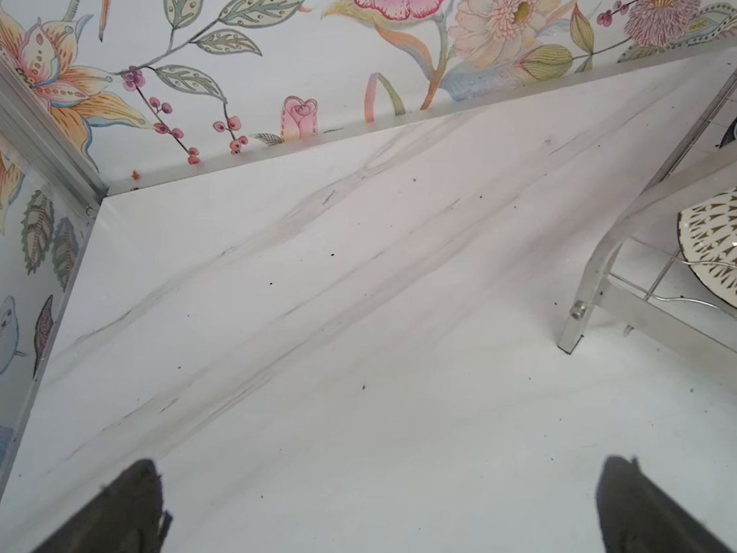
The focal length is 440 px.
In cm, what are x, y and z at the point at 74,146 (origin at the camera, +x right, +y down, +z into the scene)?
(-34.9, -14.7, 52.6)

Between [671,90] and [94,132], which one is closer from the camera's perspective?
[671,90]

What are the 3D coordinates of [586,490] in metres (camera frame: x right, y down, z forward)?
(0.137, 0.123, 0.285)

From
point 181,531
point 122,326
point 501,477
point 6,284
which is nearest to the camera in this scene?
point 501,477

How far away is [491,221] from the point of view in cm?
41.0

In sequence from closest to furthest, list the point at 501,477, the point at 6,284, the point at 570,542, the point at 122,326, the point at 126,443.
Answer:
the point at 570,542, the point at 501,477, the point at 126,443, the point at 122,326, the point at 6,284

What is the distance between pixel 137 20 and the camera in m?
0.431

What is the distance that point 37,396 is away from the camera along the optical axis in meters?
0.396

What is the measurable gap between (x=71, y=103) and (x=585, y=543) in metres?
0.603

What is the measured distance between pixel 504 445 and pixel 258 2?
0.439 meters

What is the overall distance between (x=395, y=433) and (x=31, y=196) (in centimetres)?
46.8

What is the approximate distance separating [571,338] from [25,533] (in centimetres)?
40.9

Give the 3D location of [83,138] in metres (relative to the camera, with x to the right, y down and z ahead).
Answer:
(-0.336, -0.154, 0.521)

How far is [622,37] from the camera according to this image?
512 millimetres

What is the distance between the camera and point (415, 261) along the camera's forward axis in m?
0.402

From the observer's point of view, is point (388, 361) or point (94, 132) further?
point (94, 132)

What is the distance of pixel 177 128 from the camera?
0.528 metres

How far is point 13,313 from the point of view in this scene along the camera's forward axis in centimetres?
45.6

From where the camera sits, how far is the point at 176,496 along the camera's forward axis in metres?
0.331

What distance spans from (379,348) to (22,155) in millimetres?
446

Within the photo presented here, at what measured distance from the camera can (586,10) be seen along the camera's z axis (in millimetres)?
482

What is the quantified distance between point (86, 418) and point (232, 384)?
122mm

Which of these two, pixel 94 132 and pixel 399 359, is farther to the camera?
pixel 94 132
